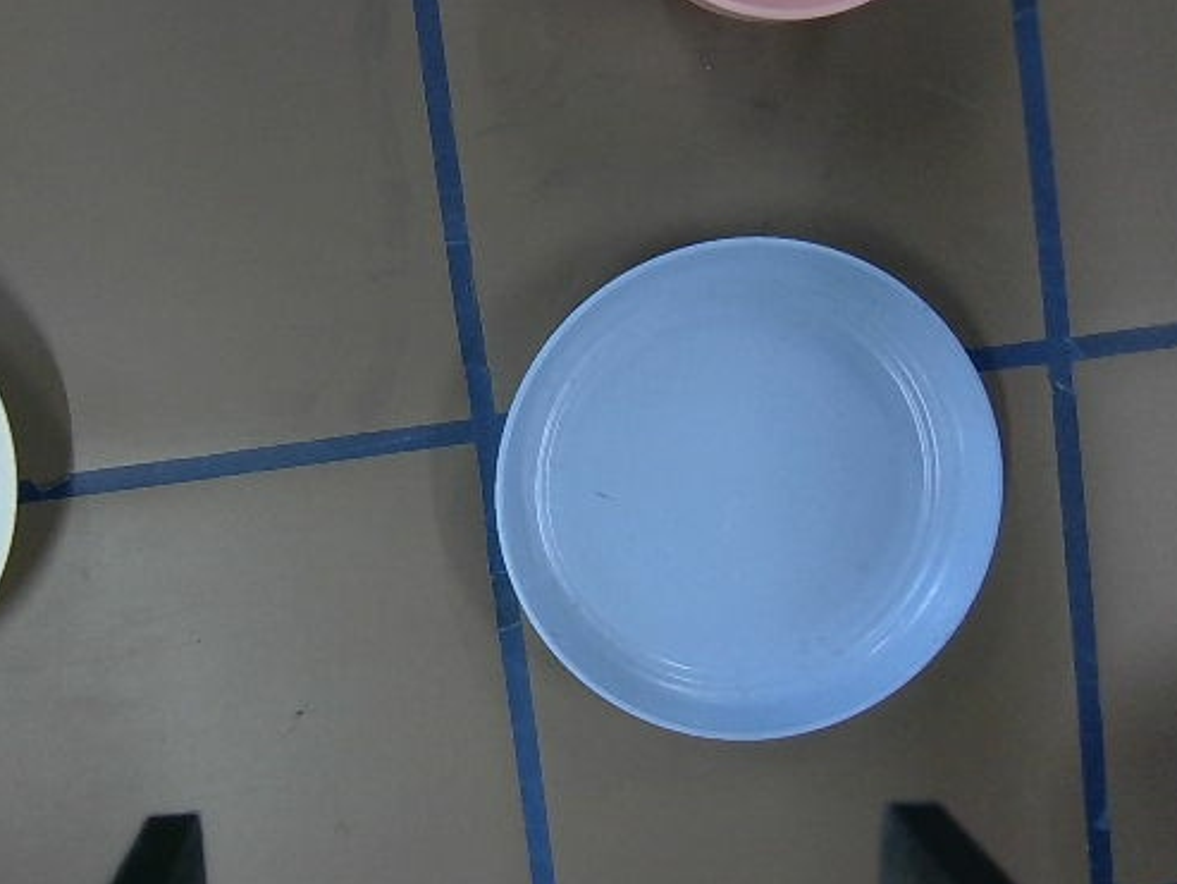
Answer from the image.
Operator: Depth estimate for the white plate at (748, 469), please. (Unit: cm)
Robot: 45.8 cm
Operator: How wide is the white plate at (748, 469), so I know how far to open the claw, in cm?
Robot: 20.1 cm
